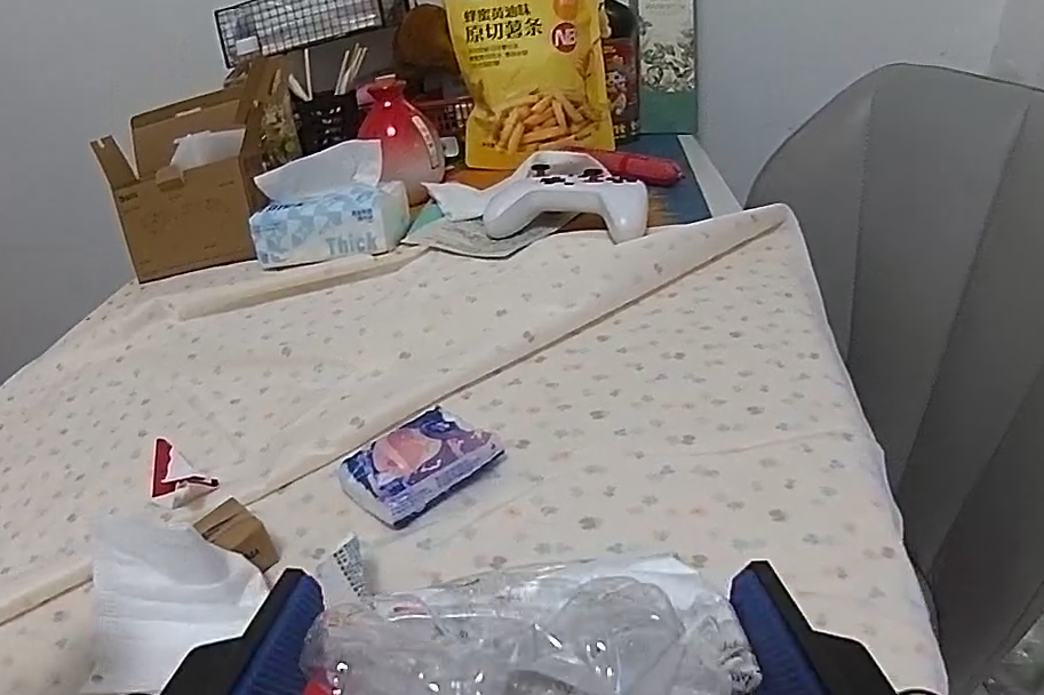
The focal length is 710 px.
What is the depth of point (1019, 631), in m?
0.440
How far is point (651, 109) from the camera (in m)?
0.933
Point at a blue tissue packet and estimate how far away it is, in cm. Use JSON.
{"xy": [421, 480], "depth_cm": 33.6}
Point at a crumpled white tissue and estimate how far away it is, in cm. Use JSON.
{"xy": [169, 600], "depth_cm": 28.1}
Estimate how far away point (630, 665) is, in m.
0.101
